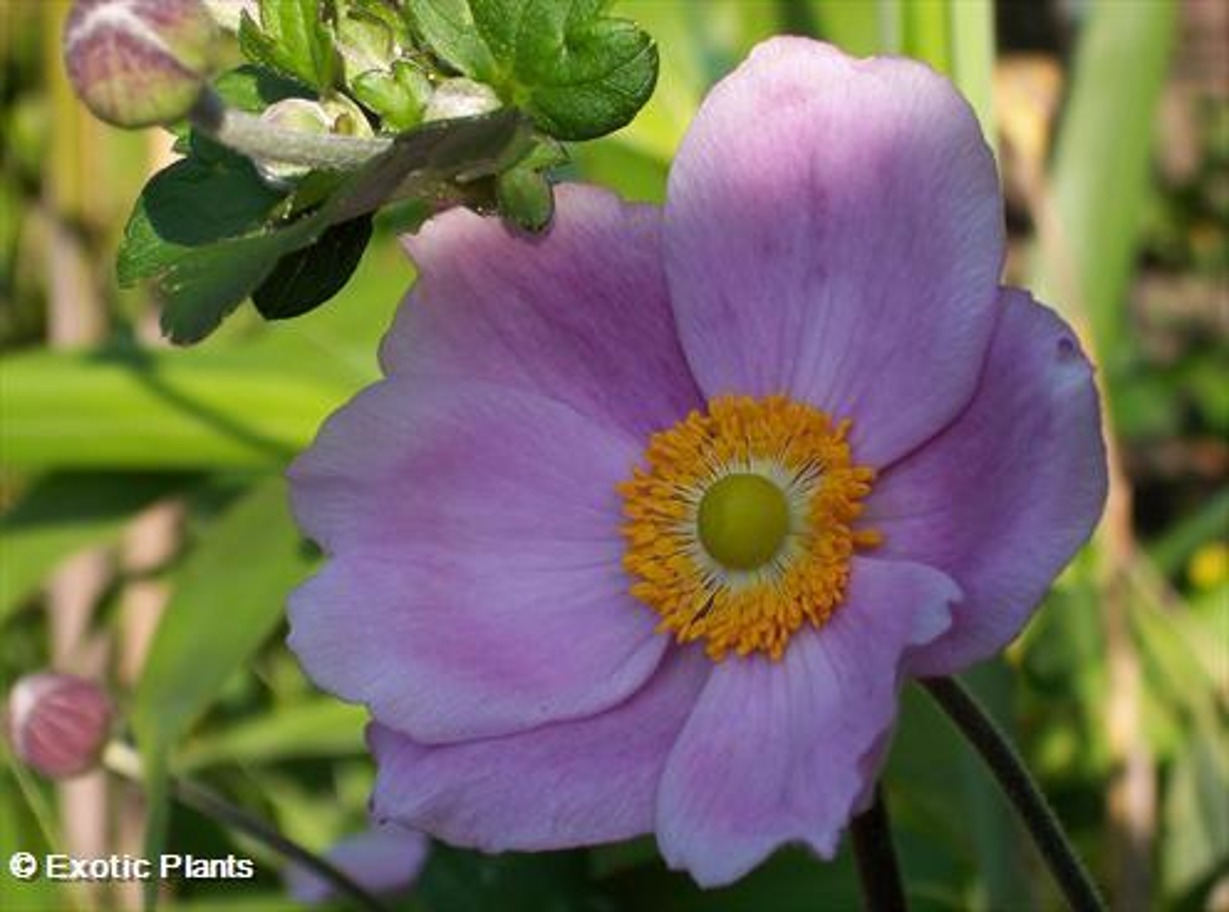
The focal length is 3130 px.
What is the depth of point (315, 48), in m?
0.232
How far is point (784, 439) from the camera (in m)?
0.266
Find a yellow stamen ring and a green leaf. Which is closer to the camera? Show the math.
Yellow stamen ring: at (747, 524), depth ≈ 27.3 cm
Green leaf: at (234, 216), depth ≈ 24.1 cm
Comparison: 24.1 < 27.3
Answer: green leaf
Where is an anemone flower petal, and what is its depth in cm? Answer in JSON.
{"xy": [838, 241], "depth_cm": 25.6}
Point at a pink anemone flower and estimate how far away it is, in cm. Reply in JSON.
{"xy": [699, 484], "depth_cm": 27.3}
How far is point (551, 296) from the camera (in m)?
0.262
